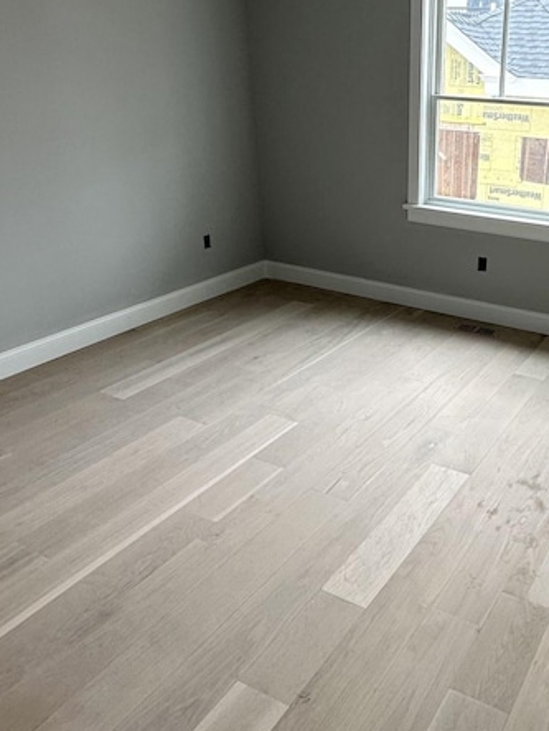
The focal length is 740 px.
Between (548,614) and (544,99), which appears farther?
(544,99)

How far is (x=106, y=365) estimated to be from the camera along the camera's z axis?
4.12m

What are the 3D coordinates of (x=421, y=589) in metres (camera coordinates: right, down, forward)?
(0.46, 0.71, 2.22)

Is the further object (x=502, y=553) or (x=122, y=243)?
(x=122, y=243)

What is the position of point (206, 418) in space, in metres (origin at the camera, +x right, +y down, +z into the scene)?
(-0.30, 0.25, 3.46)

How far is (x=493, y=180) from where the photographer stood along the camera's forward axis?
4.36m

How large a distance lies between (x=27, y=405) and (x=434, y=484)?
2.01 meters

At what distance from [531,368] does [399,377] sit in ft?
2.36

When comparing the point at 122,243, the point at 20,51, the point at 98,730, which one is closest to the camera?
the point at 98,730

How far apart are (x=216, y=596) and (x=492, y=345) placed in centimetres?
251

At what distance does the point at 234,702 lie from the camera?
185 centimetres

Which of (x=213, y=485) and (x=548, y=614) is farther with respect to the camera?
(x=213, y=485)

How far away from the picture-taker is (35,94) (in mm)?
3921

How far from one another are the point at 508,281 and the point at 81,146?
8.13 ft

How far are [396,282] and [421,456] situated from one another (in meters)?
2.06

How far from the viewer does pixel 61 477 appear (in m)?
3.01

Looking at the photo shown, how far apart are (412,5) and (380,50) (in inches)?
12.2

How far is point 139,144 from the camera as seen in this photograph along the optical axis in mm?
4487

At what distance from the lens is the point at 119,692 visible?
6.29 ft

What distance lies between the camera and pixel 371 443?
10.3 feet

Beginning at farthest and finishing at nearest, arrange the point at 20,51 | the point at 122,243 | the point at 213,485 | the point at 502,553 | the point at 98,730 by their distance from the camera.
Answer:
the point at 122,243, the point at 20,51, the point at 213,485, the point at 502,553, the point at 98,730

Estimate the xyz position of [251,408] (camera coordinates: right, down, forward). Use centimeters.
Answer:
(-10, 21, 353)

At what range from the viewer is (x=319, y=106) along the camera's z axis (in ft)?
16.0
